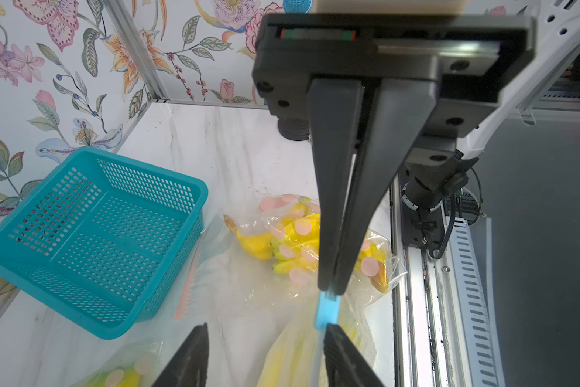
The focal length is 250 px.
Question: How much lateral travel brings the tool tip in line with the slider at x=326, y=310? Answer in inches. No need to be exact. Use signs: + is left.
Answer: -1

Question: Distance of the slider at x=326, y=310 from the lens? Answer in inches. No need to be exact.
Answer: 4

